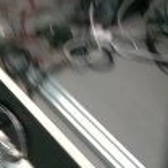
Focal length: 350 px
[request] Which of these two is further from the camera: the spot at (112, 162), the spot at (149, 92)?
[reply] The spot at (149, 92).
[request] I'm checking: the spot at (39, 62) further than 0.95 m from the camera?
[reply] Yes.
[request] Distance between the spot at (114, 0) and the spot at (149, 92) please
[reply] 0.4 m.
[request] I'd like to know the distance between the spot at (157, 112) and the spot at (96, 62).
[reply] 0.3 m.
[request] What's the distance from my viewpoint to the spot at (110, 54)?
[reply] 1.5 m.
